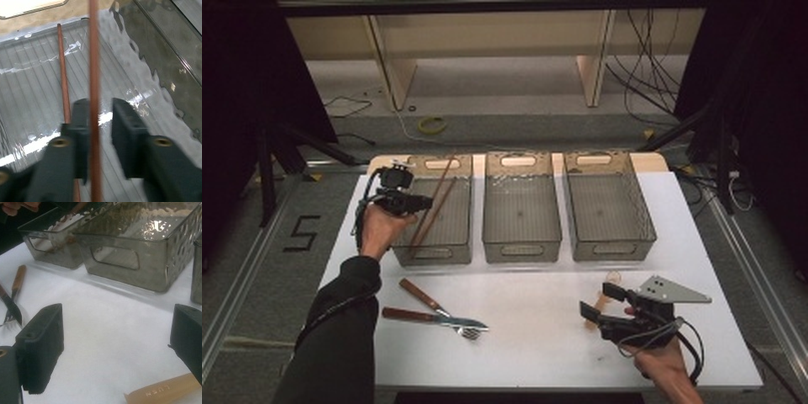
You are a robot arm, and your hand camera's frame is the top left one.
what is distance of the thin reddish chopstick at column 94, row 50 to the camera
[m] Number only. 0.093
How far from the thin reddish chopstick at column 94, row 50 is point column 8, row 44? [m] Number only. 0.165
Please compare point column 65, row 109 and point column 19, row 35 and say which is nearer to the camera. point column 65, row 109
